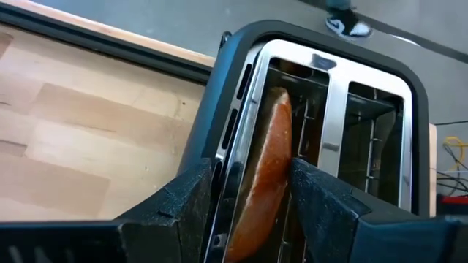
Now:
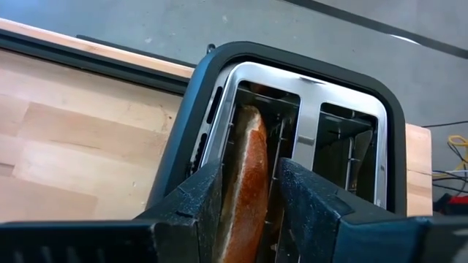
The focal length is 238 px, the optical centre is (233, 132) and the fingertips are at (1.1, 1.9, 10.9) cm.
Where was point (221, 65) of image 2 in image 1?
[252, 42]
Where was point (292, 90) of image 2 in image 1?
[322, 68]
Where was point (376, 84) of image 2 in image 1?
[400, 66]
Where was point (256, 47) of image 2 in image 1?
[285, 26]
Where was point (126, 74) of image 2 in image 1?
[141, 58]
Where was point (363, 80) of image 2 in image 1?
[387, 62]
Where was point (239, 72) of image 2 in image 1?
[270, 49]
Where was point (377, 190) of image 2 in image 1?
[402, 174]
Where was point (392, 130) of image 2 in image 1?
[416, 111]
